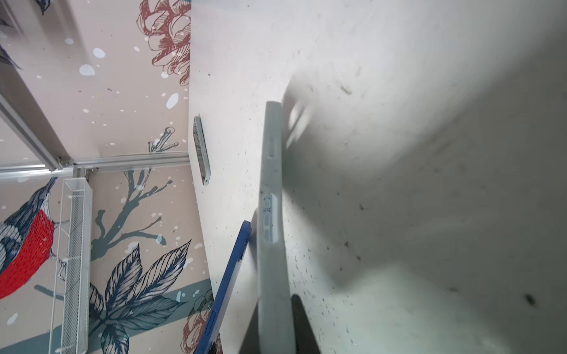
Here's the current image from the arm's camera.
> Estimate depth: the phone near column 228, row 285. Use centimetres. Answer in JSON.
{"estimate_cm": 21.3}
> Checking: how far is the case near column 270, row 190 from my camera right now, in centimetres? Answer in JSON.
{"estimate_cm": 9.9}
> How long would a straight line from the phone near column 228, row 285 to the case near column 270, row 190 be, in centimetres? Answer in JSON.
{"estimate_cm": 15.6}
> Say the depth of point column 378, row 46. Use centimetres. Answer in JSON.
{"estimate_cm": 9.5}
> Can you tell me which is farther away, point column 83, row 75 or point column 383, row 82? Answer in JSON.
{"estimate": "point column 83, row 75"}
